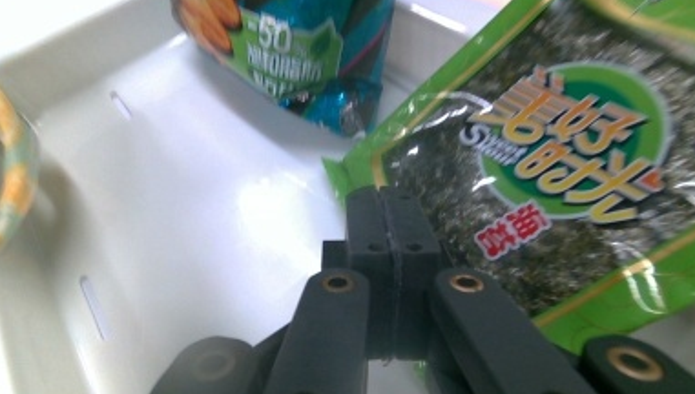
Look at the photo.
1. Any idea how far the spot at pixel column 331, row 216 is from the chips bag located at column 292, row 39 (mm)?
72
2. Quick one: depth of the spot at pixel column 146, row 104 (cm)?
23.1
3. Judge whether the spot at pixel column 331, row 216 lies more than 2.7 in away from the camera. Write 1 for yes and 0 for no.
1
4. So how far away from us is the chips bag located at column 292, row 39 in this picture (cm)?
15.3
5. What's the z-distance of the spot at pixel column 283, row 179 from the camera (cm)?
18.3
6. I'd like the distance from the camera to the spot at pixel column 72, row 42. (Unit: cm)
23.3
